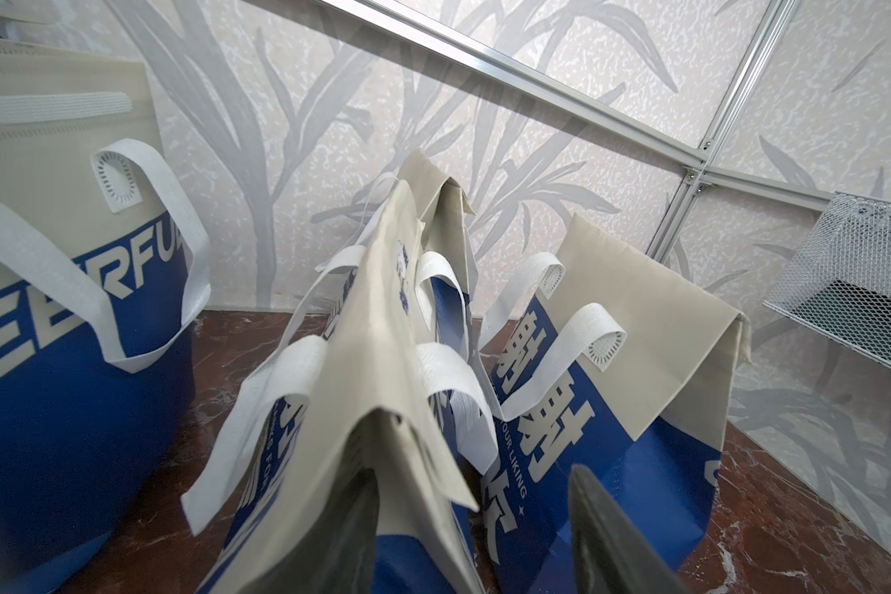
<question>Could you work out how far sideways the hand needs to shift to line up with the bag at x=104, y=298? Use centimetres. Roughly is fine.</question>
<answer>left by 18</answer>
<question>From the fingertips, how far forward (along the gripper axis) is the bag at x=104, y=298? Use centimetres. Roughly is fine.</question>
<answer>8</answer>
